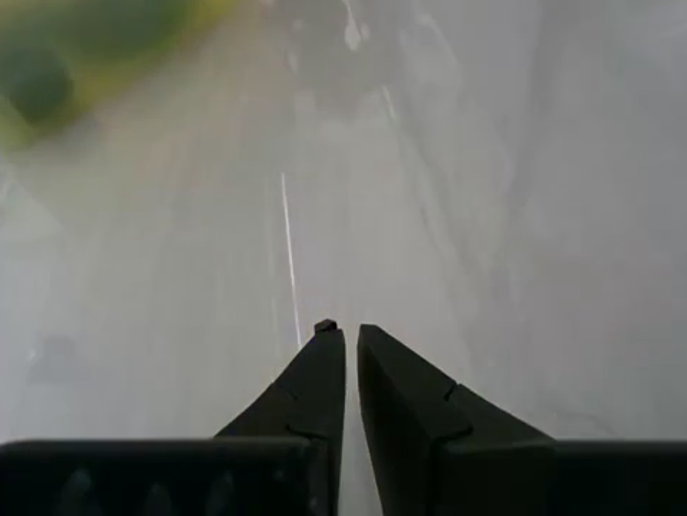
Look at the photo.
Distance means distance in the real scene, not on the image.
Tell me how far it is between the spot at (x=591, y=310) and the spot at (x=93, y=287).
About 6.1 in
In terms of distance to the camera, which is greater: the spot at (x=591, y=310) or the spot at (x=93, y=287)?
The spot at (x=93, y=287)
Does the spot at (x=193, y=52) fall at a range of less than 20 in from the camera?
Yes
